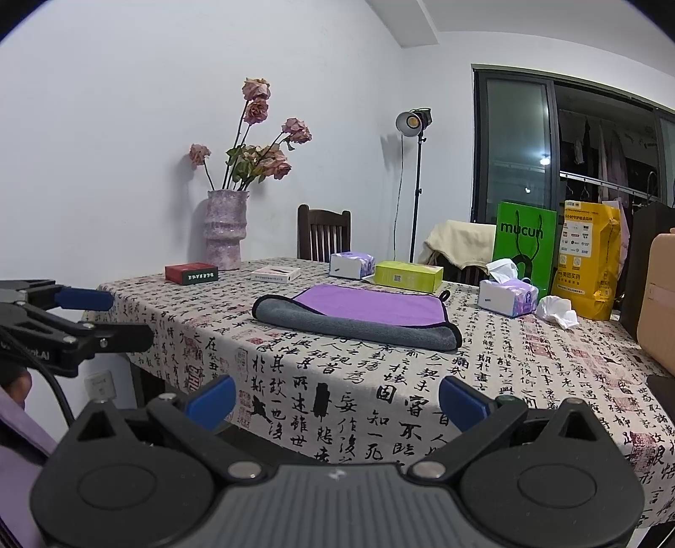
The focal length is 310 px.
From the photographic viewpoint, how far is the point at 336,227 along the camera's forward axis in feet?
5.28

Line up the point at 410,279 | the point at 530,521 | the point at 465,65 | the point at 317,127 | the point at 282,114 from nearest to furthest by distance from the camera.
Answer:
the point at 530,521
the point at 410,279
the point at 282,114
the point at 317,127
the point at 465,65

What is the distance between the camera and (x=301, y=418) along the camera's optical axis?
341 mm

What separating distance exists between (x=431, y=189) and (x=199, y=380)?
2134 mm

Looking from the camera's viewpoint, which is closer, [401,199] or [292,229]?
[292,229]

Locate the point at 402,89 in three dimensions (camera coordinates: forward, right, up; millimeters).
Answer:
(2054, 508, 1724)

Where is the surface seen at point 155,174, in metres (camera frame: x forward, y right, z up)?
(0.717, -0.515, 0.363)

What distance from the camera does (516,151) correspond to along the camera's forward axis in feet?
6.23

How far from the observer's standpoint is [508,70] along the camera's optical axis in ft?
5.44

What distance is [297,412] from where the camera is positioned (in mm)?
343

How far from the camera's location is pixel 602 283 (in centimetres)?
61.7

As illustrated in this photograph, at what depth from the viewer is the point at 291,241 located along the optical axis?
1.34 m

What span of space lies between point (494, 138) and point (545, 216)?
5.714 feet

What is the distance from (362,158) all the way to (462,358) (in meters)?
1.67

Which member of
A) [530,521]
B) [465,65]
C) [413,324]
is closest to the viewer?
[530,521]

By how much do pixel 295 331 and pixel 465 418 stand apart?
1.132ft

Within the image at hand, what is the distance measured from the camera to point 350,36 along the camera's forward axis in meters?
1.36

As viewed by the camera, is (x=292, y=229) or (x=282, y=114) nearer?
(x=282, y=114)

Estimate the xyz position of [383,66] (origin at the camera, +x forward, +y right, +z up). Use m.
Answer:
(1.755, 0.317, 1.697)

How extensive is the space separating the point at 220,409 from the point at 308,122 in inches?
56.52

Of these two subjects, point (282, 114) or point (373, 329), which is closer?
point (373, 329)

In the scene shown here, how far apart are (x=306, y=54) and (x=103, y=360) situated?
147.2 cm

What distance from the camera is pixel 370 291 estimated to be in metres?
0.70
